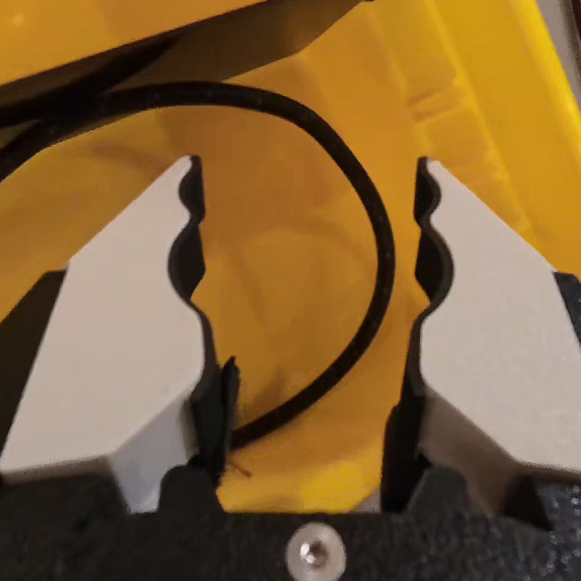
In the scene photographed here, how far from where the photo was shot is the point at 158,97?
13.2cm

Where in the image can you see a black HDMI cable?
[263, 98]

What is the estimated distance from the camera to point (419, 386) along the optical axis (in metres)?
0.074

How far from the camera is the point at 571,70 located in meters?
0.232

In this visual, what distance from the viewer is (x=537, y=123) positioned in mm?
120

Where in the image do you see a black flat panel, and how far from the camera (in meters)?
(34, 110), 0.120 meters

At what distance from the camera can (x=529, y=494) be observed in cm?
6.5

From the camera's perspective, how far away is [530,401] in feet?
0.234

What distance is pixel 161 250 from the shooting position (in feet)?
0.318
